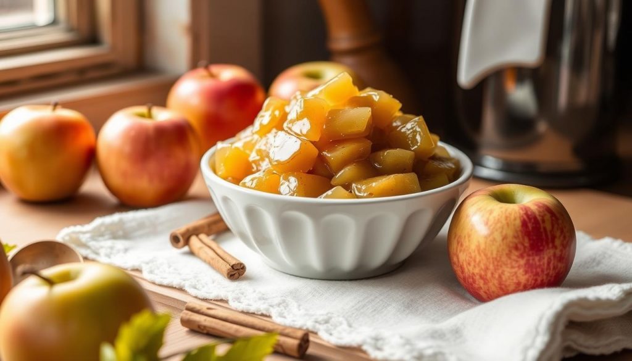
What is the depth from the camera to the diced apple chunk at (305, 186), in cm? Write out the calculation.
Edges: (279, 182), (332, 187)
Real size parallel to the image plane ≈ 3.3 cm
Apparent size = √((332 - 279)² + (187 - 182)²) = 53 px
Focal length ≈ 1390 px
Distance = focal length · real size / apparent size = 1390 · 3.3 / 53 = 86.5 cm
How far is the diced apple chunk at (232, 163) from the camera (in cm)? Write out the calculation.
Edges: (232, 143), (232, 183)
Real size parallel to the image plane ≈ 2.6 cm
Apparent size = 183 - 143 = 40 px
Distance = focal length · real size / apparent size = 1390 · 2.6 / 40 = 90.3 cm
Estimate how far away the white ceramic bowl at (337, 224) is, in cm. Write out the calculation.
Edges: (200, 174), (473, 169)
Real size parallel to the image plane ≈ 17.1 cm
Apparent size = √((473 - 200)² + (174 - 169)²) = 273 px
Distance = focal length · real size / apparent size = 1390 · 17.1 / 273 = 87.1 cm
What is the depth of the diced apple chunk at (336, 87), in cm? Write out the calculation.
Edges: (307, 96), (347, 72)
Real size parallel to the image plane ≈ 3.0 cm
Apparent size = √((347 - 307)² + (96 - 72)²) = 47 px
Distance = focal length · real size / apparent size = 1390 · 3.0 / 47 = 88.7 cm
